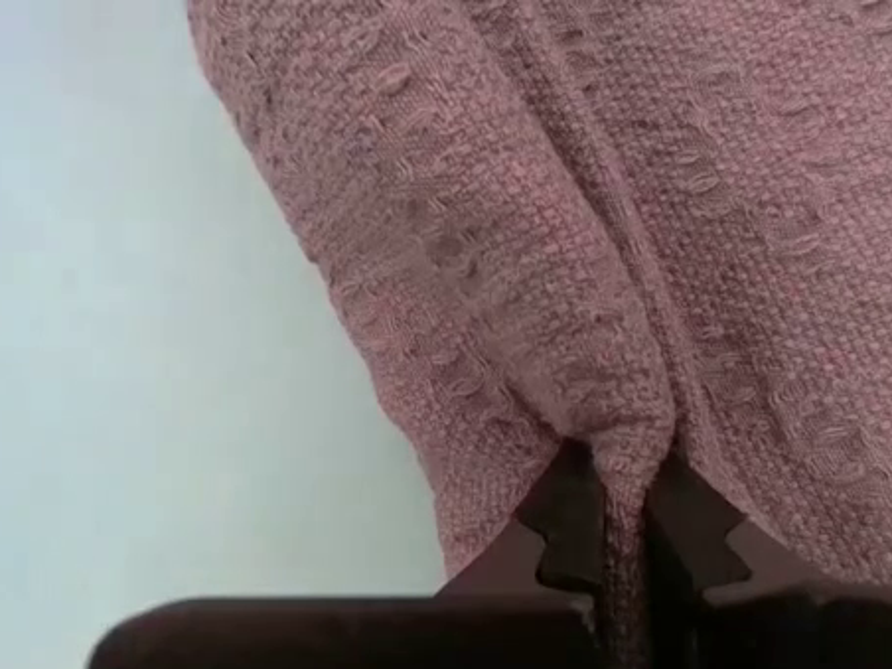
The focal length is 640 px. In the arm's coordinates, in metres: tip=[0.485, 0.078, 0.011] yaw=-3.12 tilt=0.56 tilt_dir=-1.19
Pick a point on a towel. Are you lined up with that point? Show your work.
Towel: at (608, 427)
Where the gripper would land: (609, 466)
Gap right in the image ≈ 0.003 m
Gap up in the image ≈ 0.006 m
Image right, in the arm's axes = (cos(yaw), sin(yaw)) = (cos(-3.12), sin(-3.12)) = (-1.000, -0.022)
Image up, in the arm's axes = (-sin(yaw), cos(yaw)) = (0.022, -1.000)
Move = gap right * image right + gap up * image up = 0.003 * (-1.000, -0.022) + 0.006 * (0.022, -1.000) = (-0.003, -0.006) m
Target = tip + move = (0.485, 0.078) + (-0.003, -0.006) = (0.482, 0.072) m
Distance to move = sqrt((-0.003)^2 + (-0.006)^2) = 0.007 m
Lined up (within 0.02 m)? 0.007 < 0.02, so yes
